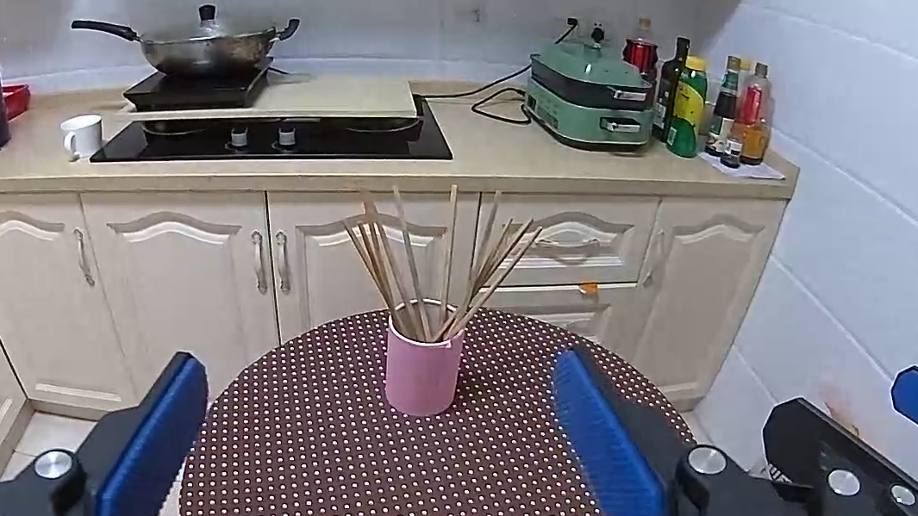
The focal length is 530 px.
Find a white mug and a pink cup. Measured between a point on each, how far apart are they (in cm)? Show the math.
White mug: at (82, 138), depth ≈ 100.2 cm
Pink cup: at (422, 370), depth ≈ 53.6 cm
Offset in the image plane ≈ 75.3 cm
Depth offset = 100.2 − 53.6 = 46.6 cm
Distance = √(offset in the image plane² + depth offset²) = √(75.3² + 46.6²) = 88.6 cm
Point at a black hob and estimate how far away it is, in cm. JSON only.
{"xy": [274, 140], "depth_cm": 107.6}
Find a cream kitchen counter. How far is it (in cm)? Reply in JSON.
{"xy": [515, 170], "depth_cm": 100.4}
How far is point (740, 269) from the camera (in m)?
1.121
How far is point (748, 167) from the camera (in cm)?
108.0
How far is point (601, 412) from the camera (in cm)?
9.9
